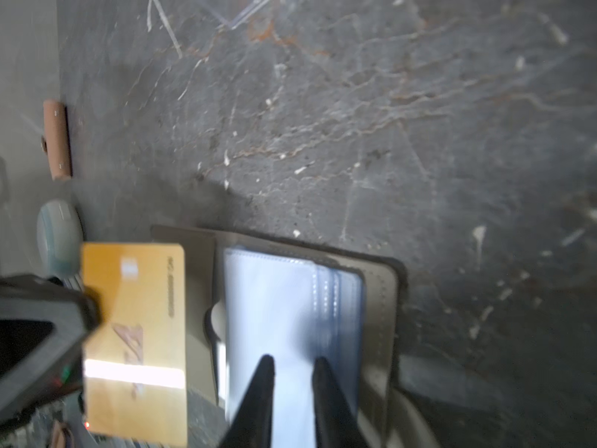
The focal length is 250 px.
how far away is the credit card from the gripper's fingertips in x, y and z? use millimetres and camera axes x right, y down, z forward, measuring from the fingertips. (-79, -12, 25)
